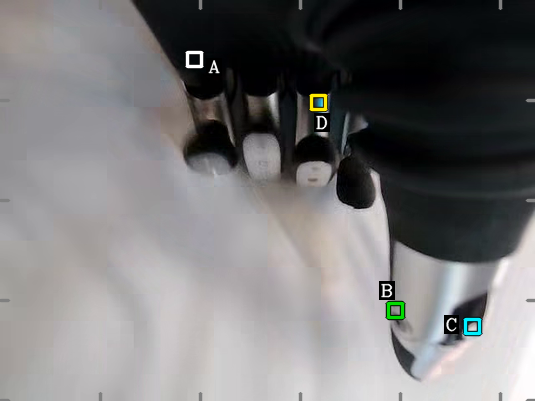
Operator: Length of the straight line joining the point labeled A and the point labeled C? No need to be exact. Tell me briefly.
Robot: About 125 mm, straight-line.
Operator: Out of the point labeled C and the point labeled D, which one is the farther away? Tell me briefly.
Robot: The point labeled D.
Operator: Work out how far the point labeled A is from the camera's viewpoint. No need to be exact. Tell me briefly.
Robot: About 95 mm.
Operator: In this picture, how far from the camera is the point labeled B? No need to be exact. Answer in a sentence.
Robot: I'd say 90 mm.
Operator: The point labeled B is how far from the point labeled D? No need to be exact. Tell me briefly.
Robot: About 81 mm, straight-line.
